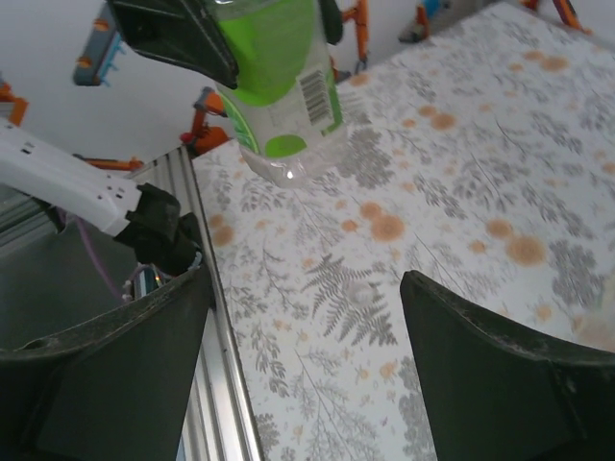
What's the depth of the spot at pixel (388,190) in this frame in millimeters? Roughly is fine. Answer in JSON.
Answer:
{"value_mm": 571}
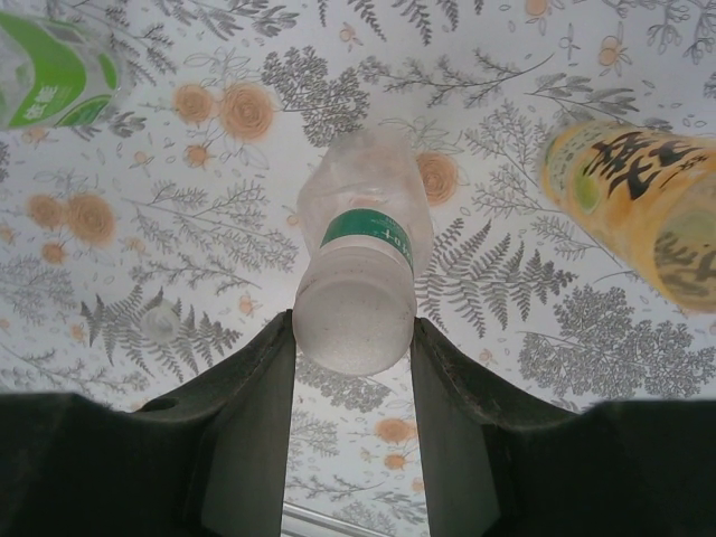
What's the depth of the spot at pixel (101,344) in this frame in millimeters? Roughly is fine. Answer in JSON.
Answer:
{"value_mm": 426}
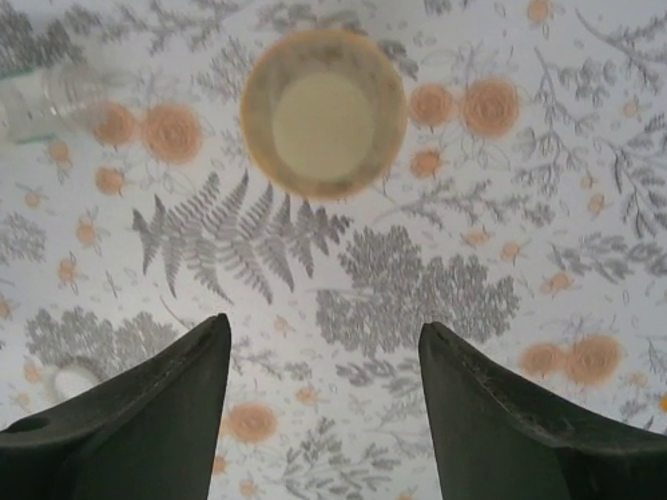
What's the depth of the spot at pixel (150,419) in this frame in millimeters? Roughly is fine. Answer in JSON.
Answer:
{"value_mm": 82}
